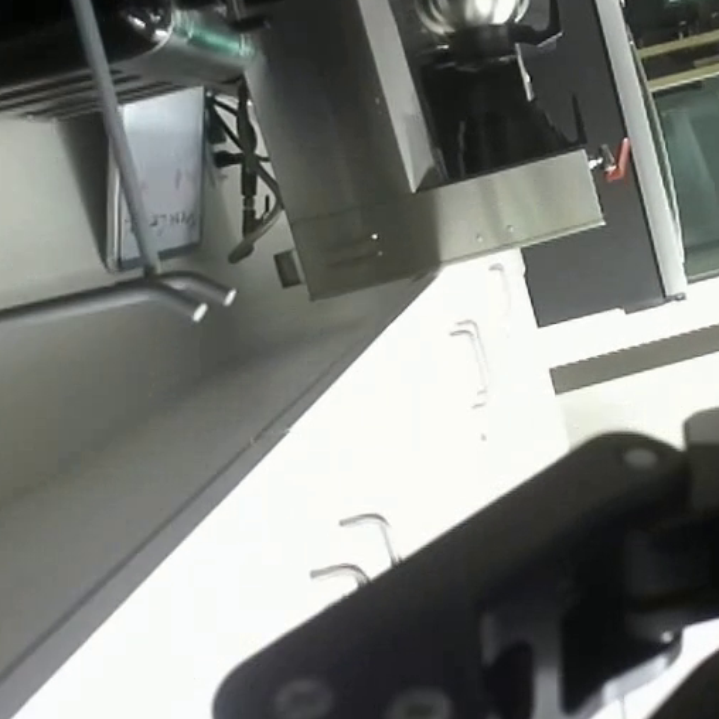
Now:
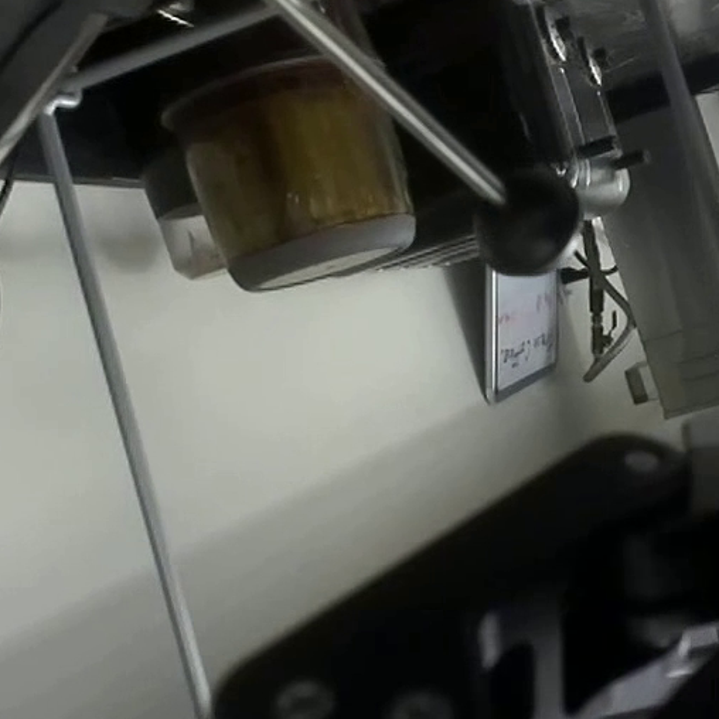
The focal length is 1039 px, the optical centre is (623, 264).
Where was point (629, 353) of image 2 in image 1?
[275, 234]
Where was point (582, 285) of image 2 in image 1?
[235, 168]
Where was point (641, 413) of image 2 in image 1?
[291, 298]
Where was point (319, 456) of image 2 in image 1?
out of view
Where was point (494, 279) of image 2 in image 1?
[122, 146]
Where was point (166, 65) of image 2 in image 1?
out of view
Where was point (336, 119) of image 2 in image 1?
out of view
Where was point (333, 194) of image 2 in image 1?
out of view
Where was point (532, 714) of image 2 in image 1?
on the gripper
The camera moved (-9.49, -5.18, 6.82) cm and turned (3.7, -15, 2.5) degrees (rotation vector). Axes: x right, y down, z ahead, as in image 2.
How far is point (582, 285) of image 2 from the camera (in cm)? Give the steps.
Match in image 1: (235, 168)
Lens distortion: small
With the camera's turn undone = (235, 168) rotated by (-3.7, 15, -2.5) degrees = (522, 250)
Parallax in x = 522 - 582 = -60 px
Pixels from centre = 522 - 623 = -101 px
Depth = (focal length * move right - pixels from centre * move ahead) / parallax = (1039 * (-9.49) - (-101) * 6.82) / (-60) = (-9860.11 - (-688.82)) / (-60) = -9171.29 / (-60) = 152.9 cm
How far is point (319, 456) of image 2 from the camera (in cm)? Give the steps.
Match in image 1: out of view, so can't triangulate
Estimated depth: about 79.8 cm
